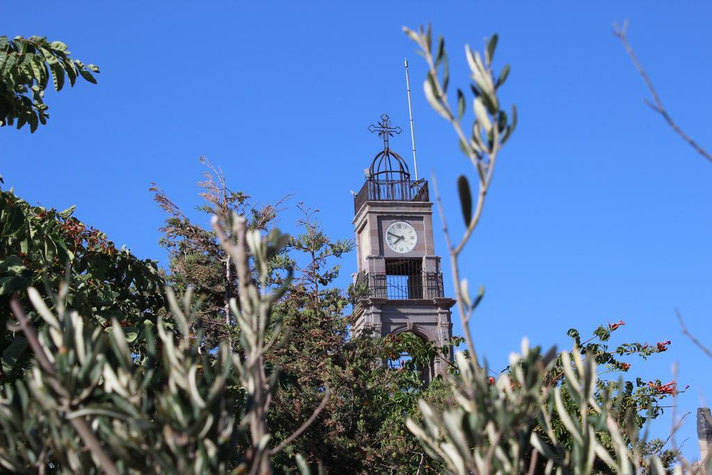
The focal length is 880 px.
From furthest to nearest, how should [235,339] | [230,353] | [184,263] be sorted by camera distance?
[184,263] → [235,339] → [230,353]

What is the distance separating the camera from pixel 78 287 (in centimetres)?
659

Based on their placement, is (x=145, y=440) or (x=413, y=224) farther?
(x=413, y=224)

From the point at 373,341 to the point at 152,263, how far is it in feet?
31.9

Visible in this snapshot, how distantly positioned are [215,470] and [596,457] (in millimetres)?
8303

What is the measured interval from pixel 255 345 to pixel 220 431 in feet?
0.97

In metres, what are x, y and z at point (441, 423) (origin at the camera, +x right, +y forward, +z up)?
(0.26, 2.64, -0.56)

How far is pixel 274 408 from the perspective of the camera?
50.2 feet

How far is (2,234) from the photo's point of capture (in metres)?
6.34

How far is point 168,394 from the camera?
252cm

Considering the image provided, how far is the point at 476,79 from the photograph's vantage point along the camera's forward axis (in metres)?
2.71

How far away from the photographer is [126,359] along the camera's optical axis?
269 cm

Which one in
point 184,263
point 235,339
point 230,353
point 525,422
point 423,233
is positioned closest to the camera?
point 525,422

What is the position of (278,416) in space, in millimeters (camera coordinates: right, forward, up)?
(-1345, 15234, -3100)

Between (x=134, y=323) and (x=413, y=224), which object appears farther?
(x=413, y=224)

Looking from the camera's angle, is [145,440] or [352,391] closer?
[145,440]

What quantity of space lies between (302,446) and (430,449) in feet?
39.0

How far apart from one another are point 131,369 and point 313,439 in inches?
481

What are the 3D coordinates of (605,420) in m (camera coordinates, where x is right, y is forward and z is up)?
(0.84, 2.94, -0.61)

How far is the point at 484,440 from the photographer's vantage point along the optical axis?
8.37 ft

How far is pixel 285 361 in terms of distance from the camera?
16859 millimetres

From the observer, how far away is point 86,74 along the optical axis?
690 cm

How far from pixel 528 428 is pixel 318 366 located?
13770 mm
